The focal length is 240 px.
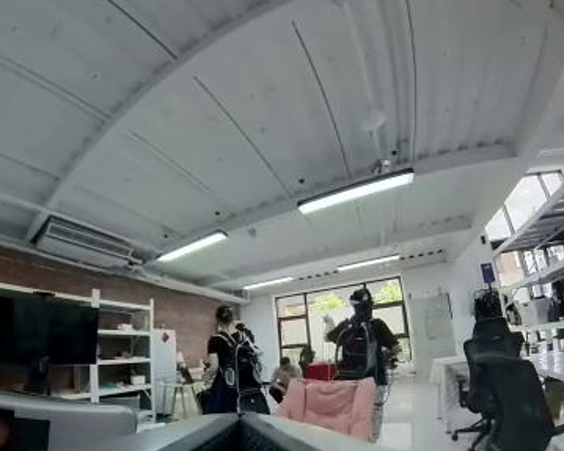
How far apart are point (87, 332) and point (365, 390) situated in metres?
2.90

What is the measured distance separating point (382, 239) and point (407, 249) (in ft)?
4.33

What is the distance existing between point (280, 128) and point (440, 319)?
500.8cm

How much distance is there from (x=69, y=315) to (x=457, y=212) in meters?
5.70

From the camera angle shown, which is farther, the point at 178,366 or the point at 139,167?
the point at 178,366

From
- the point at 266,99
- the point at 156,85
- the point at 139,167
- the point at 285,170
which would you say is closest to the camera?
the point at 156,85

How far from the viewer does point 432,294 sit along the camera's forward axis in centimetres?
494.1

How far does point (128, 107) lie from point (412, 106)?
2186 millimetres

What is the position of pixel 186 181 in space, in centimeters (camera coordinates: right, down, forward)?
(-99.6, -50.4, 246.8)

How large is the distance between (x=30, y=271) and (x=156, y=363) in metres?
2.36

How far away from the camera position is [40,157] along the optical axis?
5.218 ft

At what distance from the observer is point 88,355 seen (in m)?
1.87

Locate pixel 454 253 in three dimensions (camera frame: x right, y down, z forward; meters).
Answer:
(3.960, 0.421, 5.009)

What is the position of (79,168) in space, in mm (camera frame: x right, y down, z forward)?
(-1723, -619, 1709)

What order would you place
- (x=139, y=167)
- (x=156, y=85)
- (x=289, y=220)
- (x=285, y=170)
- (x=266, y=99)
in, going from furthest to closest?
(x=289, y=220)
(x=285, y=170)
(x=139, y=167)
(x=266, y=99)
(x=156, y=85)

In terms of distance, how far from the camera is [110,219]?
2703 mm

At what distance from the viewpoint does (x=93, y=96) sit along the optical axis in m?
1.40

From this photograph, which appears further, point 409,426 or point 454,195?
point 454,195

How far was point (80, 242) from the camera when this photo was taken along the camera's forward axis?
2494mm

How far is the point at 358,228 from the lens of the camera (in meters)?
3.97

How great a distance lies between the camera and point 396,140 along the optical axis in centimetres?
232.7

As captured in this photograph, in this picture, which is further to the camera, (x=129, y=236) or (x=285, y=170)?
(x=129, y=236)

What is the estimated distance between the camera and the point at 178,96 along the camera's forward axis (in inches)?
64.80
